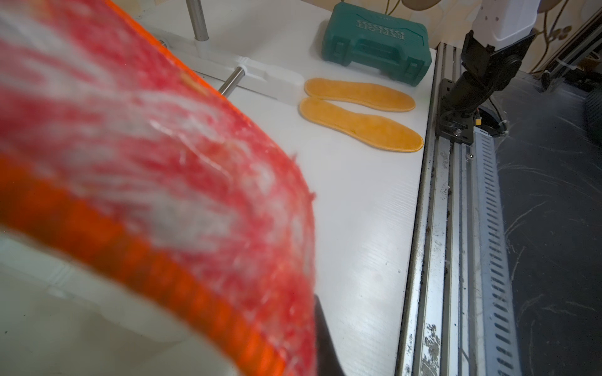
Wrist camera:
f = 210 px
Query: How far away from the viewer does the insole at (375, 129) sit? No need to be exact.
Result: 39 cm
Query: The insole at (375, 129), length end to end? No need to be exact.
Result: 24 cm
